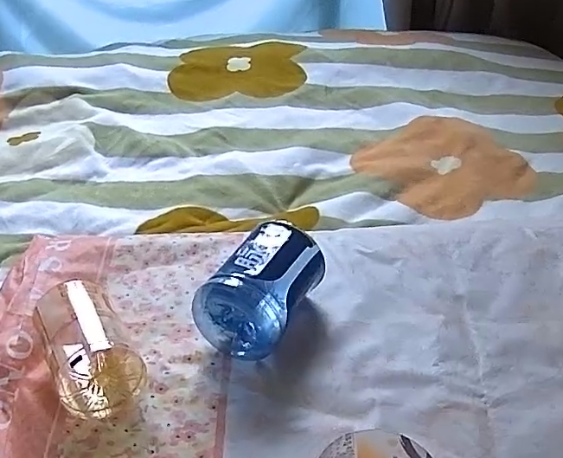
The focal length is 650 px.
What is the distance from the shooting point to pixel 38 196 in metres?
0.95

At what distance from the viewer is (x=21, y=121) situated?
1.12 meters

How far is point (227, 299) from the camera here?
414mm

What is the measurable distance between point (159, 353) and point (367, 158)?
0.62 metres

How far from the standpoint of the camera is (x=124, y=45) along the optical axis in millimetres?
1361

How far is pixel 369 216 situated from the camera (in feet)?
2.82

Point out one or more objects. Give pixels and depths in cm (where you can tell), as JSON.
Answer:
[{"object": "blue cup", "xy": [259, 288], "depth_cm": 40.9}, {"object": "cloth", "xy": [459, 349], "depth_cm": 43.9}, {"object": "clear amber cup", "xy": [88, 363]}]

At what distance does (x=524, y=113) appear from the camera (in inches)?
44.03

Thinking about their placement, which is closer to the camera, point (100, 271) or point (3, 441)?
point (3, 441)

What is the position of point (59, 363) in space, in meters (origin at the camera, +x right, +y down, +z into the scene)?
(-0.139, 0.081, 0.379)

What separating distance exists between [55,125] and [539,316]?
2.942 ft

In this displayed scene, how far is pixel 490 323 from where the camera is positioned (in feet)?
1.51

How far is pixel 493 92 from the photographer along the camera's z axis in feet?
3.87

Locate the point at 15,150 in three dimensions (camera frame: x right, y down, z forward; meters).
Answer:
(-0.457, -0.147, 1.047)

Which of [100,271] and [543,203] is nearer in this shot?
[100,271]

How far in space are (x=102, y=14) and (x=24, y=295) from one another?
129.5 centimetres

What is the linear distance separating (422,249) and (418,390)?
149mm

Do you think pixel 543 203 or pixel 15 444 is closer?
pixel 15 444
